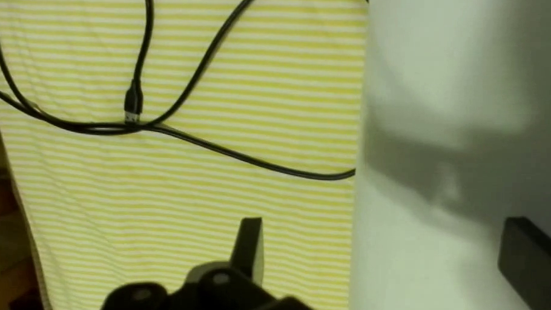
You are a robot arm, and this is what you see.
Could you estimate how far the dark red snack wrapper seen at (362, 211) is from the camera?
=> not in this picture
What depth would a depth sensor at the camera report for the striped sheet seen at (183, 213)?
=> around 42.2 cm
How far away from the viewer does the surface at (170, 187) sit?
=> around 41.9 cm
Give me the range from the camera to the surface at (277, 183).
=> around 37.9 cm
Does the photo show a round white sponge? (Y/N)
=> N
